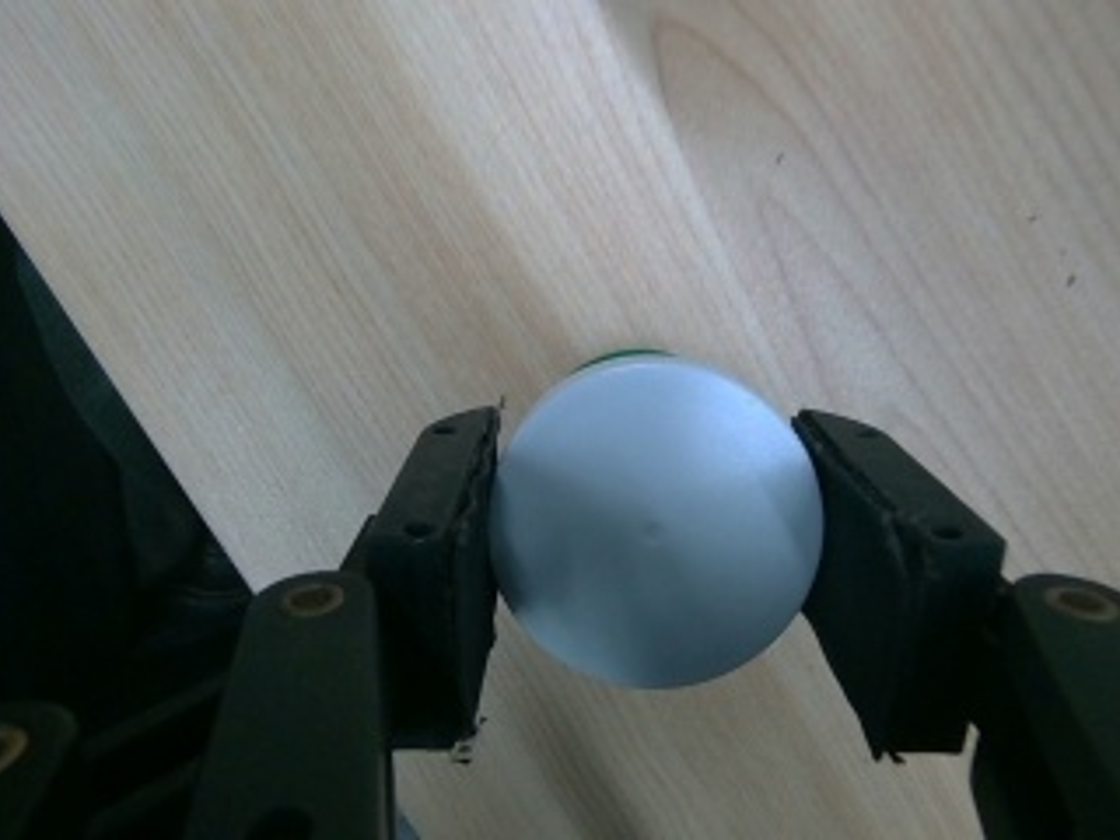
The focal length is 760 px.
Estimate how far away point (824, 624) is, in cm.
8.9
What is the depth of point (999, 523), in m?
0.152
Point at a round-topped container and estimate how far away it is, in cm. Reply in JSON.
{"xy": [652, 523], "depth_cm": 8.5}
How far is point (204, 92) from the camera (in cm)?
15.0
